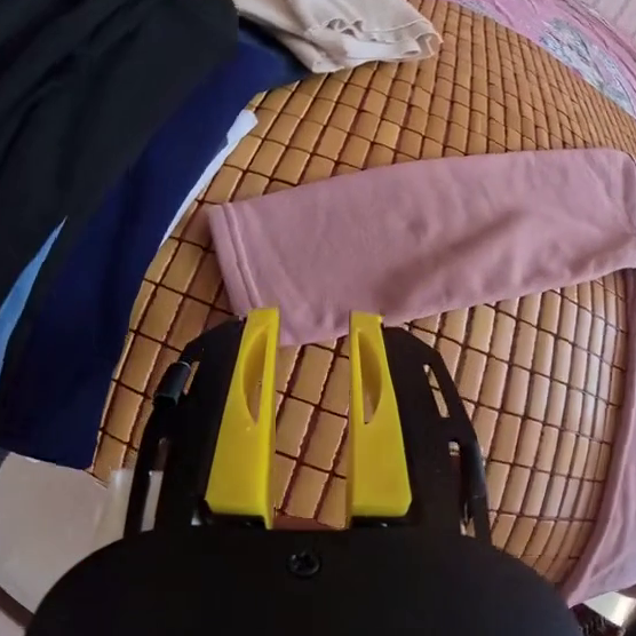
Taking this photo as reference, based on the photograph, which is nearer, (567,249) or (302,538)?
(302,538)

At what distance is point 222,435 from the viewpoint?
0.242 ft

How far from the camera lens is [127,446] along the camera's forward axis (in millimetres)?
213

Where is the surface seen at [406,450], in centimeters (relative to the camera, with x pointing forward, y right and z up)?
(7.2, 2.1, -3.2)

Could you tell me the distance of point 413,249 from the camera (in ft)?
0.872

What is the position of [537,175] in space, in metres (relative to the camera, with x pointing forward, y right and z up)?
(0.307, 0.260, 0.167)

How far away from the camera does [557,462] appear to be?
24.6cm

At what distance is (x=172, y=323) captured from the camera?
238mm

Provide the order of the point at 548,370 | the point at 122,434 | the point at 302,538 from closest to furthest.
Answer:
the point at 302,538 < the point at 122,434 < the point at 548,370

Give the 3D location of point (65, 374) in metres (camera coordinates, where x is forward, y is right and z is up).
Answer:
(0.180, -0.174, -0.040)

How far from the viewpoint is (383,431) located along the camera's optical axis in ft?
0.251

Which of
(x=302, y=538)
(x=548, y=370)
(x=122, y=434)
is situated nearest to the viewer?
(x=302, y=538)

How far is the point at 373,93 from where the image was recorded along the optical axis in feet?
1.021

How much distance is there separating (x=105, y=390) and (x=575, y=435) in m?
0.431

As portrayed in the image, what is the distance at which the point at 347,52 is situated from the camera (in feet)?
0.838

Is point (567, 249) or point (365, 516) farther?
point (567, 249)

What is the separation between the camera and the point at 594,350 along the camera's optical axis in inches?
10.82

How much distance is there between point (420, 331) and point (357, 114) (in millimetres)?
236

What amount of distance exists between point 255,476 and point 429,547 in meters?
0.039

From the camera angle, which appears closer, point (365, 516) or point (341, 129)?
point (365, 516)

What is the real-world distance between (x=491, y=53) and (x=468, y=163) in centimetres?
31.4

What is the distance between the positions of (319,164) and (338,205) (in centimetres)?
5.2

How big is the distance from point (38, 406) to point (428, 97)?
487mm
